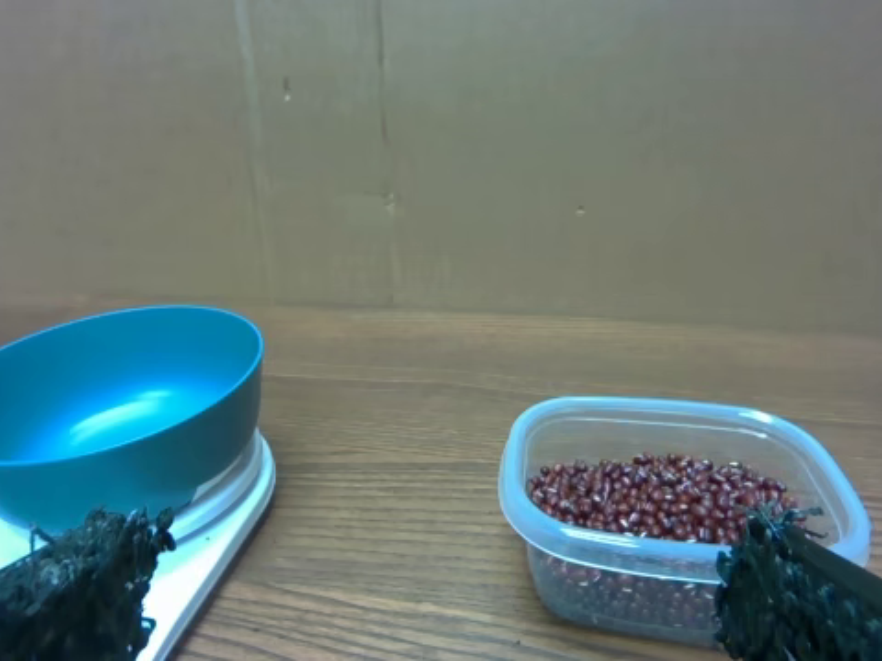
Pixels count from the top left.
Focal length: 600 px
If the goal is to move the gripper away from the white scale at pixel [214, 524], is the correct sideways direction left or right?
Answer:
right
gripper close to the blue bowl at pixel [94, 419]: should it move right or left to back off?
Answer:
right
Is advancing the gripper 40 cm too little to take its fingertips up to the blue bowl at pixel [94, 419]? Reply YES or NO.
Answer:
NO
